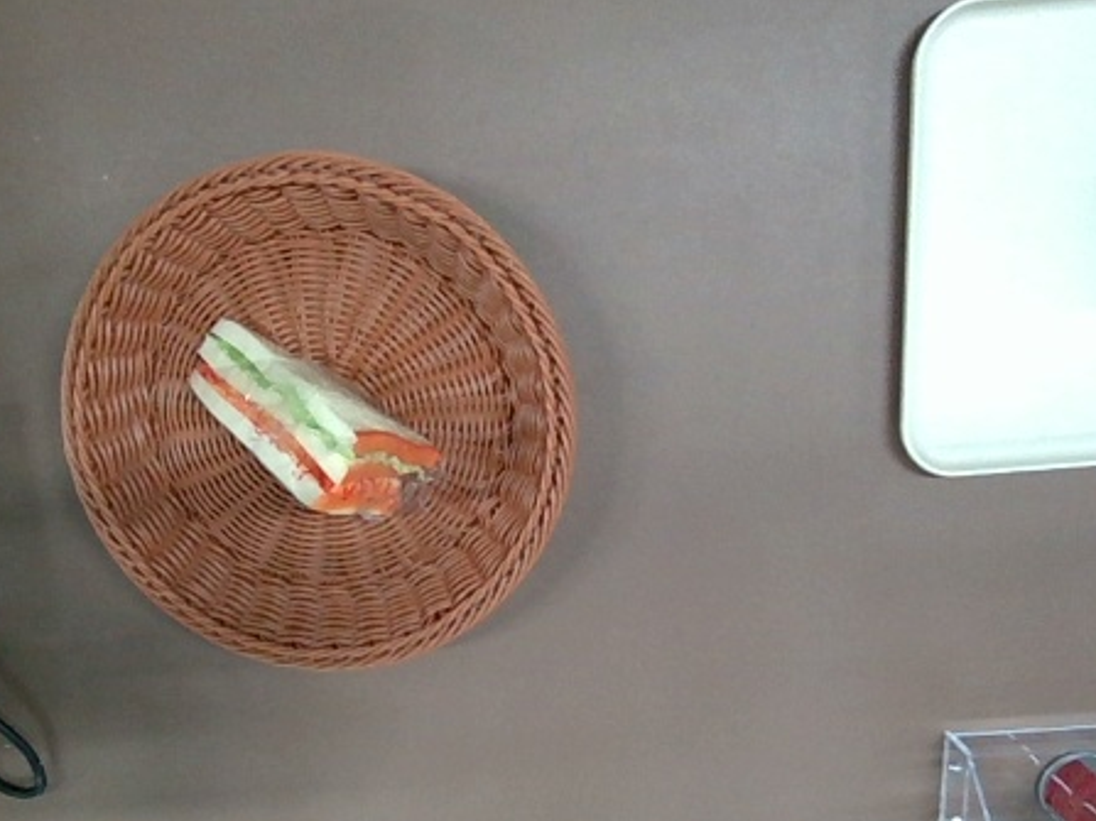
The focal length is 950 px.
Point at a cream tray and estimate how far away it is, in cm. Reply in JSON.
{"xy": [1080, 234], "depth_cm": 54.9}
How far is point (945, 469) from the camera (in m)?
0.59
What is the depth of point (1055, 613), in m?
0.62
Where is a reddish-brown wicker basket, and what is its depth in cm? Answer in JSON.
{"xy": [317, 584], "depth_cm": 60.8}
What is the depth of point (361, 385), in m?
0.56
